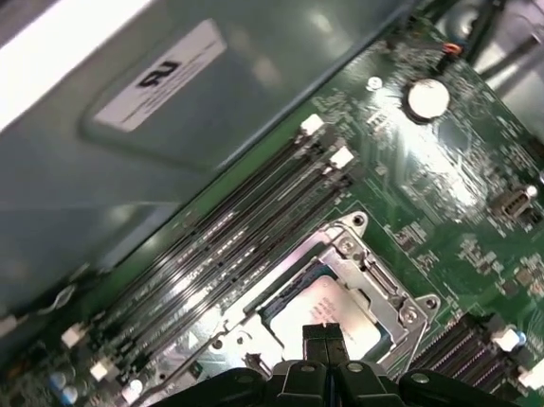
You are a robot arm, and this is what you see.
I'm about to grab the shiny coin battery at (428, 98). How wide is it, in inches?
Just about 1 in.
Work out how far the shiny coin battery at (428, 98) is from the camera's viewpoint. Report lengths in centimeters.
About 18 cm from the camera.
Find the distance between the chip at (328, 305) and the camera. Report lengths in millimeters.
I'd estimate 181 mm.
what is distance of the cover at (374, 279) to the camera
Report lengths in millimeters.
It's roughly 183 mm from the lens.
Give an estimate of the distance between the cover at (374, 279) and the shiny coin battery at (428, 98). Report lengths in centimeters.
That's roughly 9 cm.
